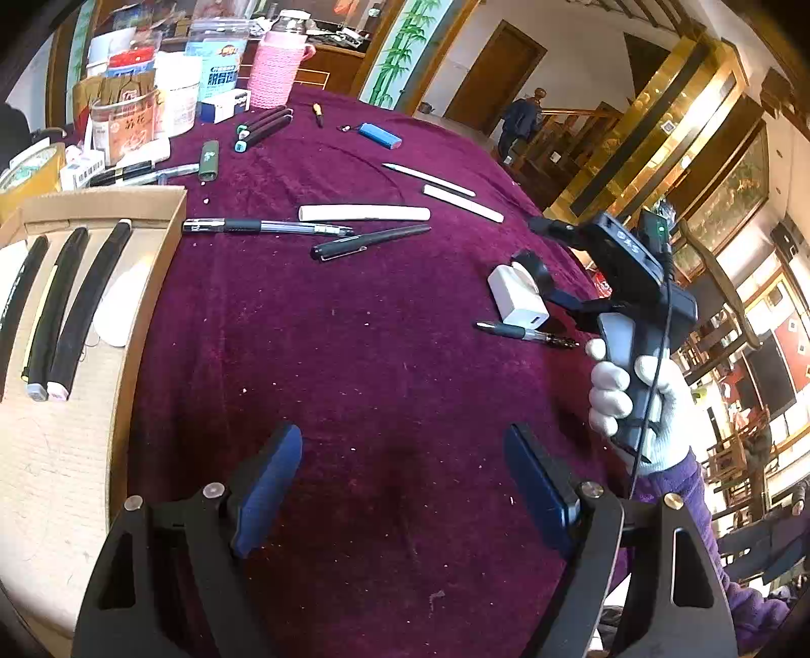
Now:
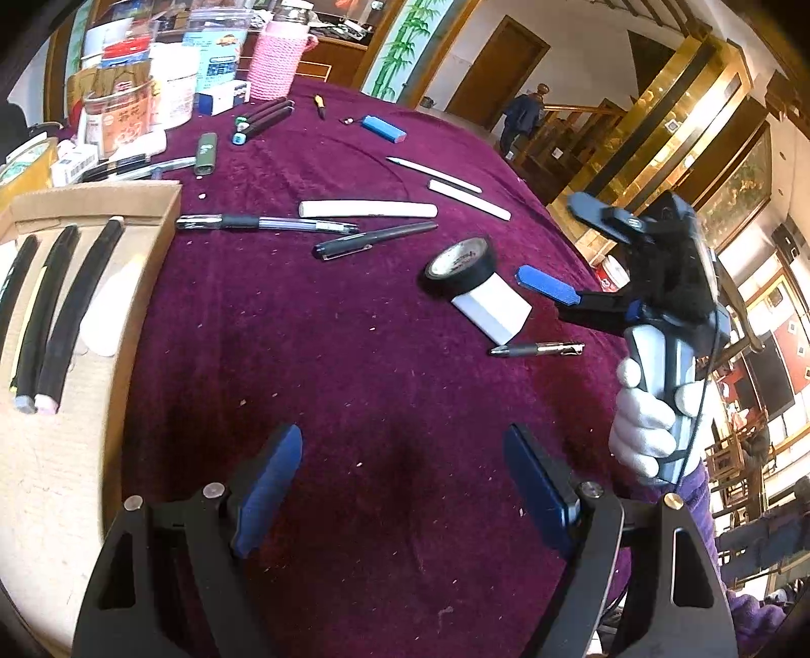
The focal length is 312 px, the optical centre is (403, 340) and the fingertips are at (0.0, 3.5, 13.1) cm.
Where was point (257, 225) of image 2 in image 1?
[258, 228]
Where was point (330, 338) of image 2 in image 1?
[327, 336]
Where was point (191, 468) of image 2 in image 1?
[197, 454]
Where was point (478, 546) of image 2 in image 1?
[470, 539]
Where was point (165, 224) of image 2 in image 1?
[172, 227]
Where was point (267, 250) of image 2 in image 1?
[267, 252]
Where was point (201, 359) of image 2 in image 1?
[205, 355]
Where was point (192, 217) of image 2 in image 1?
[197, 221]
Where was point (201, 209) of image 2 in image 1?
[206, 213]
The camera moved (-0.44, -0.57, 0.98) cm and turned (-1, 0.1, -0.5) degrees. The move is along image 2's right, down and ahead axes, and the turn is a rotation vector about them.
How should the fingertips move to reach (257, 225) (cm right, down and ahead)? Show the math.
Same point in image 1: (258, 228)
Lens distortion: too large to triangulate
Depth by eye ≈ 20.0 cm
Right of the camera ≈ -10.7 cm
Down from the camera ≈ -8.5 cm
From the fingertips = (right, down, depth) - fingertips = (-10.7, -8.5, 20.0) - (0.0, 3.5, 13.1) = (-10.7, -12.0, 6.9) cm
Between the fingers? no
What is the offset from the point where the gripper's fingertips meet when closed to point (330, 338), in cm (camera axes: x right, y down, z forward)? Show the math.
Same point in image 1: (327, 336)
Lens distortion: small
With the camera's turn undone = (327, 336) rotated by (1, -0.1, 0.5) degrees = (326, 330)
Disparity in y = 330 - 338 = -8 px, too small to triangulate
Depth by eye ≈ 18.8 cm
Right of the camera = (x - centre x) * depth / focal length = (330 - 403) * 18.8 / 312 = -4.4 cm
Down from the camera = (y - centre y) * depth / focal length = (338 - 340) * 18.8 / 312 = -0.1 cm
From the fingertips = (right, down, depth) - fingertips = (-4.4, -0.1, 18.8) - (0.0, 3.5, 13.1) = (-4.4, -3.6, 5.7) cm
Between the fingers? no
